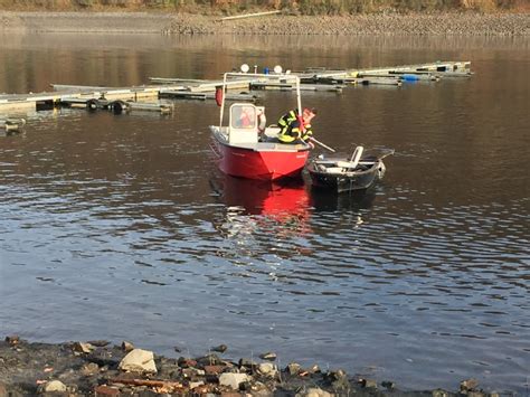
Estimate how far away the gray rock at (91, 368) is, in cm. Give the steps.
Endpoints: (80, 369), (99, 369)
True size ≈ 28.1 cm
Size in pixels = 99 - 80 = 19 px
Focal length ≈ 870 px
Depth = focal length × true size / size in pixels = 870 × 28.1 / 19 = 1286.7 cm
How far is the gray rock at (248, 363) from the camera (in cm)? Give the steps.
Endpoints: (238, 362), (256, 365)
True size ≈ 28.1 cm
Size in pixels = √((256 - 238)² + (365 - 362)²) = 18 px
Depth = focal length × true size / size in pixels = 870 × 28.1 / 18 = 1358.2 cm
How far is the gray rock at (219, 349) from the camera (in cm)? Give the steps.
Endpoints: (211, 347), (226, 349)
True size ≈ 26.7 cm
Size in pixels = √((226 - 211)² + (349 - 347)²) = 15 px
Depth = focal length × true size / size in pixels = 870 × 26.7 / 15 = 1548.6 cm
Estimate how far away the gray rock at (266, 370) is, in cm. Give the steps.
Endpoints: (257, 369), (277, 369)
True size ≈ 29.6 cm
Size in pixels = 277 - 257 = 20 px
Depth = focal length × true size / size in pixels = 870 × 29.6 / 20 = 1287.6 cm
